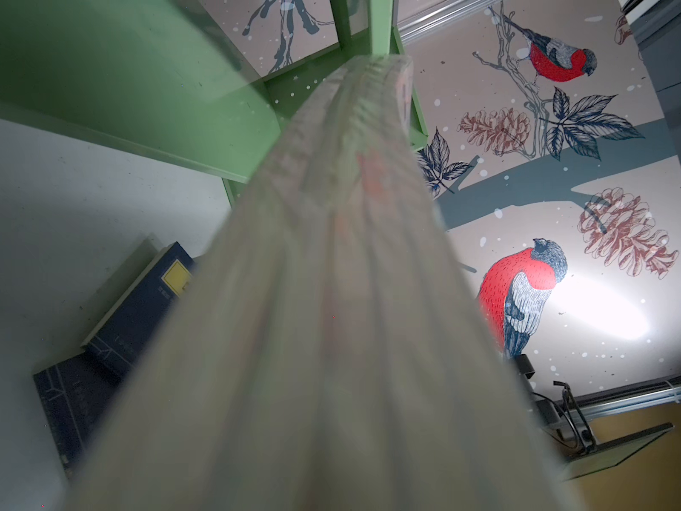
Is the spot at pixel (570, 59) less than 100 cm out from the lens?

Yes

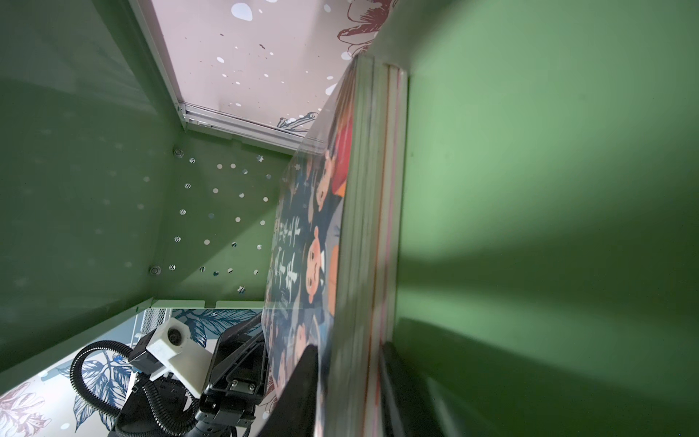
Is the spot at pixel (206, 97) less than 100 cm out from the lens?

Yes

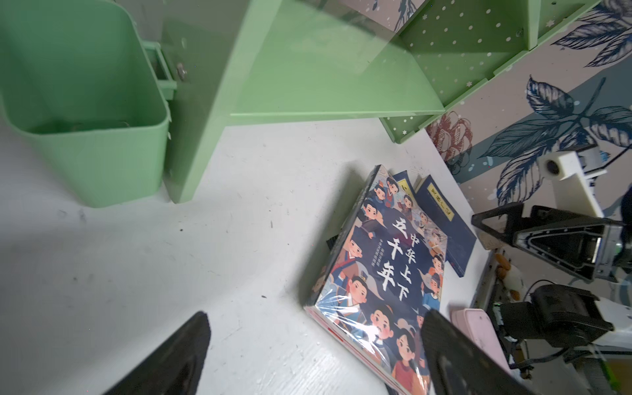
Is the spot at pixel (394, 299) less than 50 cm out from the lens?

Yes

